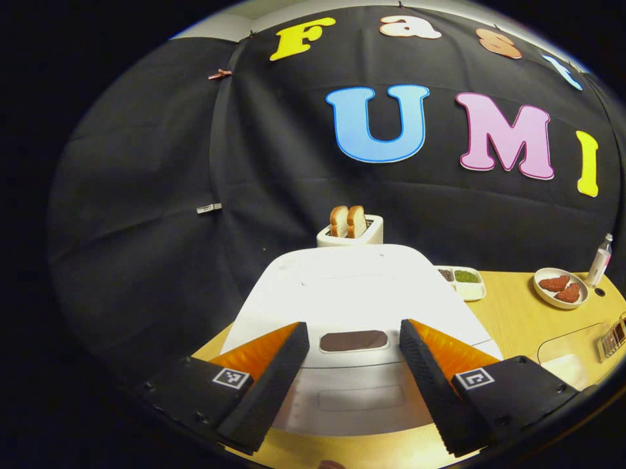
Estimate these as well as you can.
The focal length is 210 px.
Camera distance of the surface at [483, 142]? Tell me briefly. The surface at [483, 142] sits 0.386 meters from the camera.
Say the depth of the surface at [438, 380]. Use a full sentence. The estimated depth of the surface at [438, 380] from the camera is 0.060 meters.
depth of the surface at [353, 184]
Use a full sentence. The photo places the surface at [353, 184] at a depth of 0.621 meters.
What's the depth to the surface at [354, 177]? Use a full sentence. The range from the camera to the surface at [354, 177] is 0.613 meters.
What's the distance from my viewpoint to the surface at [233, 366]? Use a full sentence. The camera is separated from the surface at [233, 366] by 0.085 meters.
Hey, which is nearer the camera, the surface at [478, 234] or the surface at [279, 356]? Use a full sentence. From the camera's viewpoint, the closer of the surface at [478, 234] and the surface at [279, 356] is the surface at [279, 356].
